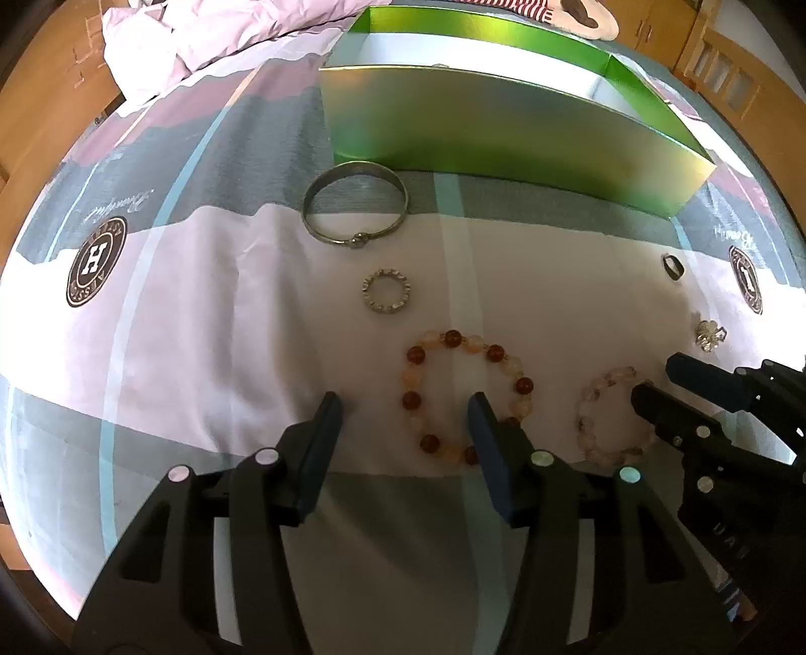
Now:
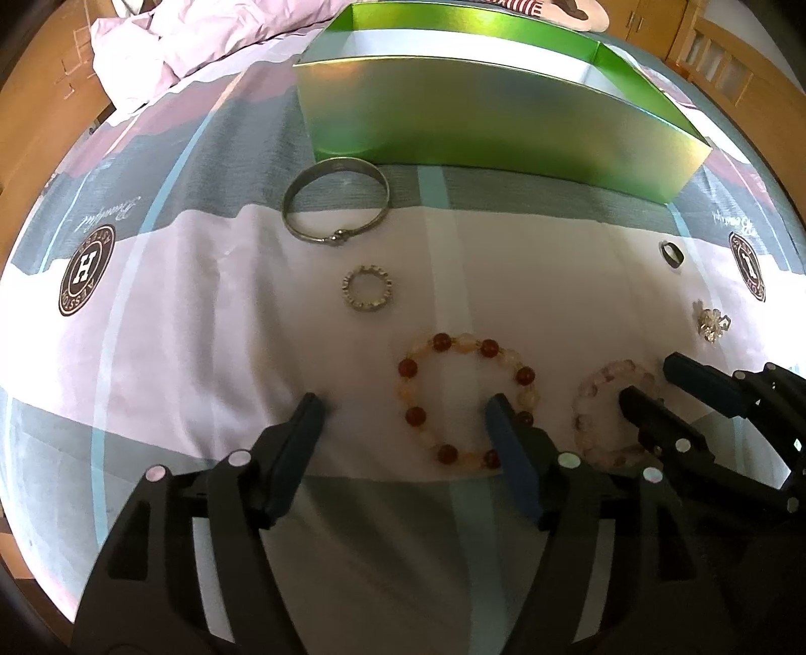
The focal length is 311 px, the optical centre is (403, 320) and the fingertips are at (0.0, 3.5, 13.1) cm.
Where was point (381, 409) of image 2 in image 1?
[398, 408]
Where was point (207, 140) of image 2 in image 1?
[223, 137]
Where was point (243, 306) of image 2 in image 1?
[263, 303]
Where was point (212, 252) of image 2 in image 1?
[231, 249]
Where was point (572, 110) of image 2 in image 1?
[580, 124]
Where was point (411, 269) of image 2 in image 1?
[428, 274]
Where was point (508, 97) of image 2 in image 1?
[519, 110]
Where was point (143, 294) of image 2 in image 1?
[158, 288]
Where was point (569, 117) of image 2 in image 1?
[577, 131]
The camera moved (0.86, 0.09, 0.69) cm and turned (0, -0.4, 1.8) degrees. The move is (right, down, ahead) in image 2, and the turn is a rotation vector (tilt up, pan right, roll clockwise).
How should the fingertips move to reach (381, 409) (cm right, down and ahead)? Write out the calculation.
Same point in image 1: (398, 408)
Lens distortion: small
Without the rotation = (398, 408) rotated by (0, 0.4, -1.8) degrees = (403, 408)
Parallax in x = 403 - 381 = 22 px
Pixels from centre = 403 - 403 = 0 px
Depth = (focal length × move right - pixels from centre × move ahead) / parallax = (311 × 0.86 - 0 × 0.69) / 22 = (267.46 - 0) / 22 = 267.46 / 22 = 12.2 cm
Right of the camera = (x - centre x) × depth / focal length = (381 - 403) × 12.2 / 311 = -0.9 cm
Down from the camera = (y - centre y) × depth / focal length = (409 - 320) × 12.2 / 311 = 3.5 cm
From the fingertips = (right, down, depth) - fingertips = (-0.9, 3.5, 12.2) - (0.0, 3.5, 13.1) = (-0.9, 0.0, -0.9) cm
Between the fingers? yes
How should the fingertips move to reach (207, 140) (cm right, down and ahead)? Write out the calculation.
Same point in image 1: (223, 137)
Lens distortion: too large to triangulate
Depth by eye ≈ 18.8 cm
Right of the camera ≈ -16.4 cm
Down from the camera ≈ -15.0 cm
From the fingertips = (right, down, depth) - fingertips = (-16.4, -15.0, 18.8) - (0.0, 3.5, 13.1) = (-16.4, -18.5, 5.7) cm
Between the fingers? no
